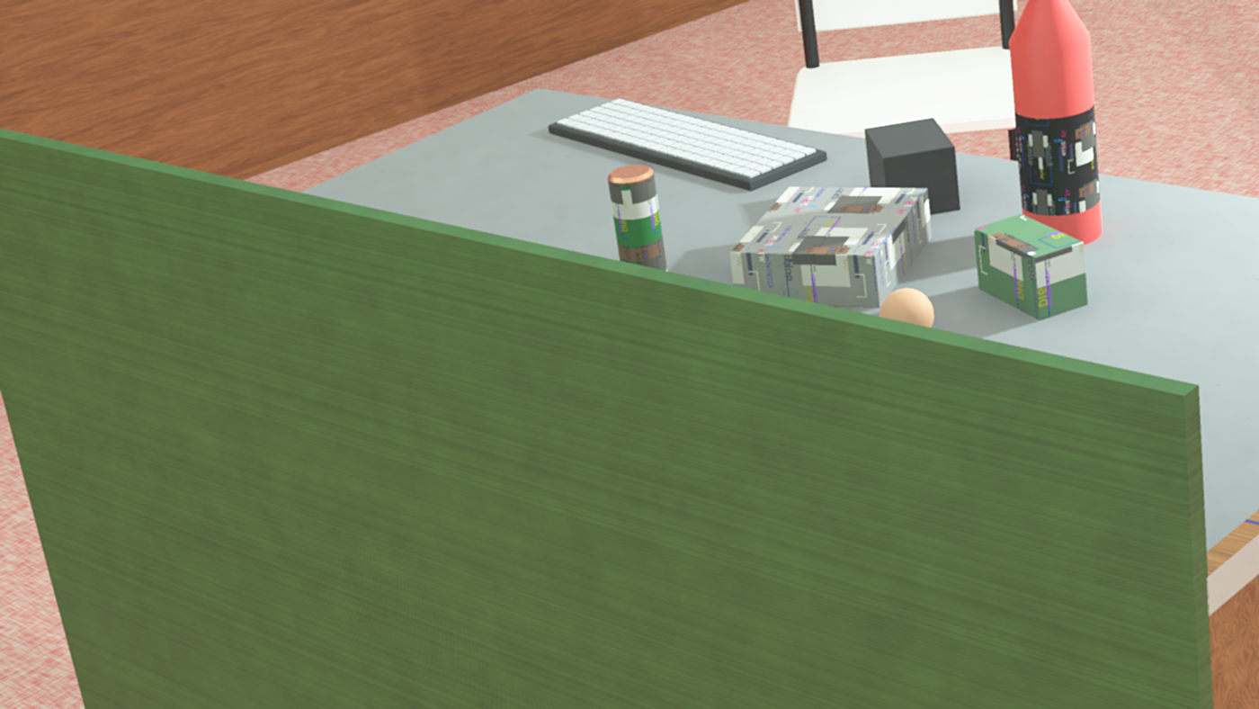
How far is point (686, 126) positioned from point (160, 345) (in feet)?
2.863

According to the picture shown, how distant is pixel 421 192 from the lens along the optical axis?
319.3 centimetres

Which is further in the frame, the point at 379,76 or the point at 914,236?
the point at 379,76

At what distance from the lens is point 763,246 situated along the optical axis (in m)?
2.669

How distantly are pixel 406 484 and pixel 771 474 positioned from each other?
20.63 inches

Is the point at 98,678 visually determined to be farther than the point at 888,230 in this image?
Yes

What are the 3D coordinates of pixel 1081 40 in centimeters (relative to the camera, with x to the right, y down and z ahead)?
(49.3, -34.2, 262.3)

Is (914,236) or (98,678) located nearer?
(914,236)

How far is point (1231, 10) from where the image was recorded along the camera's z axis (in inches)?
243.64

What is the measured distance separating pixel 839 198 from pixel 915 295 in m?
0.302

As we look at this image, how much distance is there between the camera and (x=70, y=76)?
5.676m

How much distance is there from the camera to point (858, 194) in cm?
277.7

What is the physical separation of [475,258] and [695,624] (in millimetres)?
394

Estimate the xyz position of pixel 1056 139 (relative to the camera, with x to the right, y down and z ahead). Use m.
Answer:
(0.471, -0.238, 2.653)

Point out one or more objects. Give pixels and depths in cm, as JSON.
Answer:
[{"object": "can", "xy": [637, 216], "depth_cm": 273.4}, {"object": "keyboard", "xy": [688, 144], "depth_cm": 317.2}]

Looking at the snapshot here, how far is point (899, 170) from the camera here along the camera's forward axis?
2.832 meters

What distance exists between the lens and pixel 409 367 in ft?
7.756

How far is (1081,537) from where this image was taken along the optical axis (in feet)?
6.034
